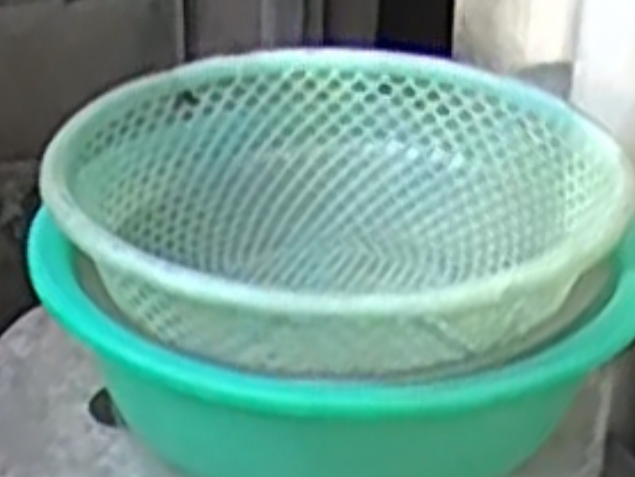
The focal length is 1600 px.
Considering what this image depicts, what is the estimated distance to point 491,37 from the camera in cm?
136.6

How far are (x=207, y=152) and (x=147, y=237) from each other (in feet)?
0.211

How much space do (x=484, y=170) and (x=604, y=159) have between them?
107 millimetres

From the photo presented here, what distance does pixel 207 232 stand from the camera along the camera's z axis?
95.4 cm

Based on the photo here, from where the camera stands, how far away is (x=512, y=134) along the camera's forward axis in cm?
94.3

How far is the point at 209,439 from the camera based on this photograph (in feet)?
2.844

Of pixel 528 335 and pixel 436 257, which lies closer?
pixel 528 335

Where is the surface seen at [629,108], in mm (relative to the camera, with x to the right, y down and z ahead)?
(191, -80, 1017)

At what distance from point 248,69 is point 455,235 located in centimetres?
15.9

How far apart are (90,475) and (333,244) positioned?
0.699 feet

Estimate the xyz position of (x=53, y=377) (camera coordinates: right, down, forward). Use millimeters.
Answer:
(-156, 82, 938)

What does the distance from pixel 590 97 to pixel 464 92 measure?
0.398 ft

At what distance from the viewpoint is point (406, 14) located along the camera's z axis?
255.2cm

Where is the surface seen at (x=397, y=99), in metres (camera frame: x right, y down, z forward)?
(0.047, -0.083, 0.965)

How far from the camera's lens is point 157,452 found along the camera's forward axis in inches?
34.70

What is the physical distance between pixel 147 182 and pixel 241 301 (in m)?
0.230

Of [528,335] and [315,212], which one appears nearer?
[528,335]

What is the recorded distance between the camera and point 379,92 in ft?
3.174

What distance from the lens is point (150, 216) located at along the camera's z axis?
0.936 meters

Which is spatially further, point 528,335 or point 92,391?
point 92,391

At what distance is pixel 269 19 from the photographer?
241.4 centimetres
